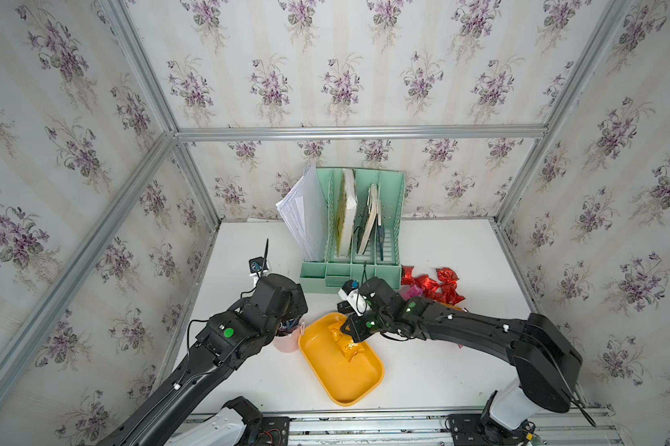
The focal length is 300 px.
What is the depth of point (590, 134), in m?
0.831
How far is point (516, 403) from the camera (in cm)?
55.9
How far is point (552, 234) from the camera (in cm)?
99.8
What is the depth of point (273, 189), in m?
1.160
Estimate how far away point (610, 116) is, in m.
0.779
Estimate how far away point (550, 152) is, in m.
0.998
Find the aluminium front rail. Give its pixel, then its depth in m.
(563, 428), 0.769 m
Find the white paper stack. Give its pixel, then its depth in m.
(304, 208), 0.920 m
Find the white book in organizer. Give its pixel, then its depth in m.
(348, 200), 0.909 m
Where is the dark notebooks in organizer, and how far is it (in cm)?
(371, 218), 97.7 cm
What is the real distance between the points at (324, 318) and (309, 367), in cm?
14.1
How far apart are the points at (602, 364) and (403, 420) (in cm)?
55.5
